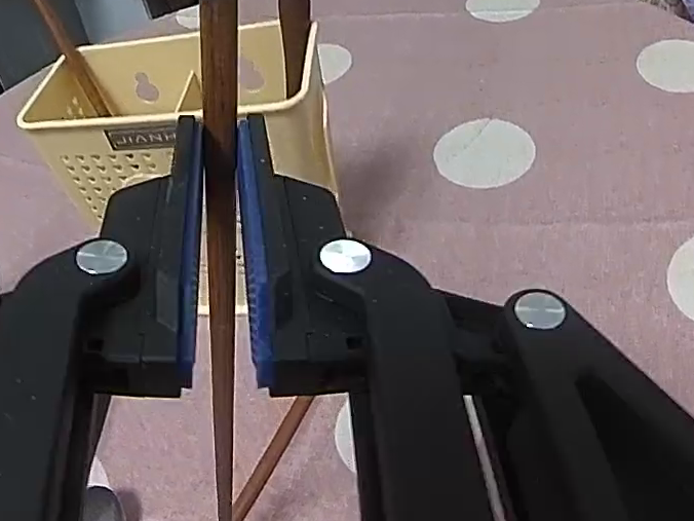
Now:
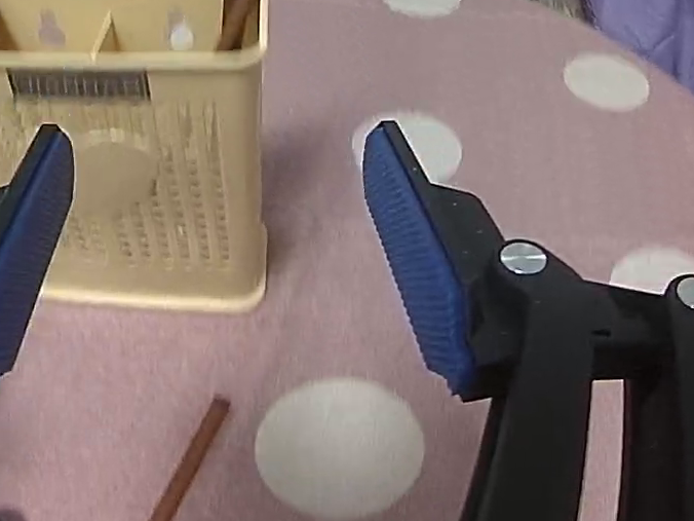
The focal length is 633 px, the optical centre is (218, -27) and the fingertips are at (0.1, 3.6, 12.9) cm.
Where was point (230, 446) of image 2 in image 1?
[314, 428]
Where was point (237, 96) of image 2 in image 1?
[291, 131]
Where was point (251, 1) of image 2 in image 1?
[298, 49]
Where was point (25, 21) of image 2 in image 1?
[121, 82]
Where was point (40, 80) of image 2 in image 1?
[135, 134]
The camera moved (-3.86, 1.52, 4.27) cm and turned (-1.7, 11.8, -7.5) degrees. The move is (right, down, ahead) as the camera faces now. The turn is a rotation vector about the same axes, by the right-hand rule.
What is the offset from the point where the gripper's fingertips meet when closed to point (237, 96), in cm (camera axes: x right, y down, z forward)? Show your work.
Same point in image 1: (291, 131)
Lens distortion: small
Corrected for the turn = (291, 131) rotated by (1.7, -11.8, 7.5) degrees = (141, 111)
Shift in x = 141 − 237 = -96 px
Pixels from centre = 141 − 218 = -77 px
Depth = (focal length × move right − pixels from centre × move ahead) ÷ shift = (633 × (-3.86) − (-77) × 4.27) ÷ (-96) = (-2443.38 − (-328.79)) ÷ (-96) = -2114.59 ÷ (-96) = 22.0 cm
Right of the camera = (x − centre x) × depth ÷ focal length = (237 − 218) × 22.0 ÷ 633 = 0.7 cm
Down from the camera = (y − centre y) × depth ÷ focal length = (96 − (-27)) × 22.0 ÷ 633 = 4.3 cm
From the fingertips = (right, down, depth) − fingertips = (0.7, 4.3, 22.0) − (0.1, 3.6, 12.9) = (0.6, 0.7, 9.1) cm
Between the fingers? no
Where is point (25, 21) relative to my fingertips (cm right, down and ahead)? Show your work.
Same point in image 1: (121, 82)
Lens distortion: too large to triangulate
Estimated depth ≈ 28.6 cm
Right of the camera ≈ -9.1 cm
Down from the camera ≈ 2.2 cm
From the fingertips = (right, down, depth) − fingertips = (-9.1, 2.2, 28.6) − (0.1, 3.6, 12.9) = (-9.2, -1.4, 15.7) cm
Between the fingers? no
